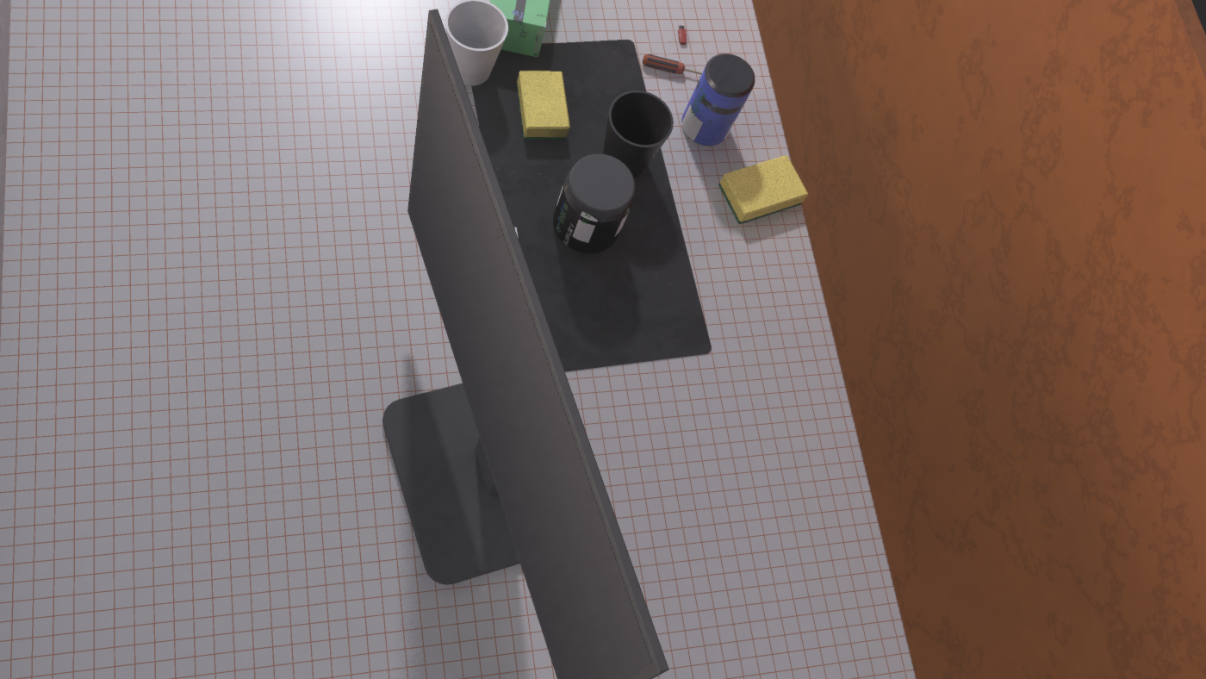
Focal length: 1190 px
Input: How much farther from the camera is the can at (718,99) than the monitor at (506,414)? Report lengths in feet. Use a full sentence.
Output: How much farther the can at (718,99) is than the monitor at (506,414) from the camera: 1.3 feet.
Input: Guess how far the sponge at (762,189) is from the lens. Report lengths in feet. Use a full sentence.
Output: In camera coordinates, the sponge at (762,189) has a depth of 5.1 feet.
Input: The point at (1153,53) closer than 3 feet to the lens?
Output: nope
Input: Is the point at (864,350) nearer the camera than the point at (1079,162), or is it the reverse? Use a full sentence.
Output: Between the point at (864,350) and the point at (1079,162), the one closer to the camera is the point at (1079,162).
Input: Is the point at (100,420) more remote from the camera than the point at (776,146)?
Output: nope
Input: Give the depth of the jar at (593,203) relative to the camera. Report lengths in feet. Use a full sentence.
Output: Relative to the camera, the jar at (593,203) sits at a depth of 4.6 feet.
